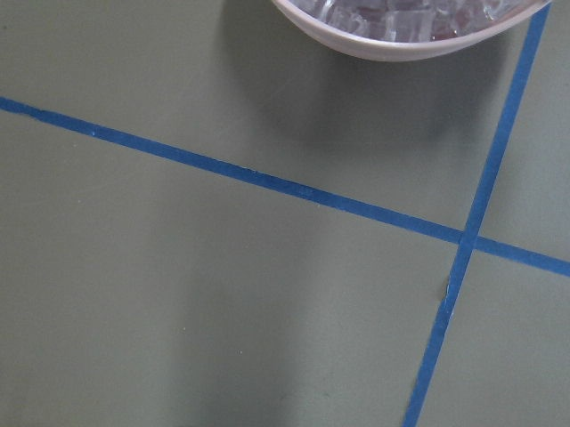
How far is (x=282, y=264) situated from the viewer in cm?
31.4

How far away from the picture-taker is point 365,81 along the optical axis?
30.5 centimetres

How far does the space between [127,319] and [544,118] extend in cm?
34.9

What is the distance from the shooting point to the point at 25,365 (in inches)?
13.03

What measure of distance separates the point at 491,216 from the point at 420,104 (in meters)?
0.10

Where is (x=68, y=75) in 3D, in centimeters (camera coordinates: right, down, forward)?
(-17.0, -10.7, 32.1)

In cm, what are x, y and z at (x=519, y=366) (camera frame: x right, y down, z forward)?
(17.4, 11.5, 30.4)

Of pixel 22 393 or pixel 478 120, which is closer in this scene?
pixel 478 120

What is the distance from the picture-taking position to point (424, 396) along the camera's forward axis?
0.31 m

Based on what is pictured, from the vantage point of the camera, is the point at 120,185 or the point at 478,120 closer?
the point at 478,120

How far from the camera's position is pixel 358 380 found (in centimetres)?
31.3

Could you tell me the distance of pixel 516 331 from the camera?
11.94 inches

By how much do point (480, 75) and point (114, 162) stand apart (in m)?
0.28

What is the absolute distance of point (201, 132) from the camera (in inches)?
12.41

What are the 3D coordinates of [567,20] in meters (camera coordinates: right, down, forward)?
(0.204, -0.138, 0.294)

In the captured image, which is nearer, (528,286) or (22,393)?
(528,286)

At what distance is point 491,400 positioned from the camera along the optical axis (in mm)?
306

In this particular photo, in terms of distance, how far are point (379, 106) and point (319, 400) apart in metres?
0.23

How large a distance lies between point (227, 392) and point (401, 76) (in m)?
0.28

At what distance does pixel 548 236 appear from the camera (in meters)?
0.30

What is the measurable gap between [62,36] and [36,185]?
11.9cm
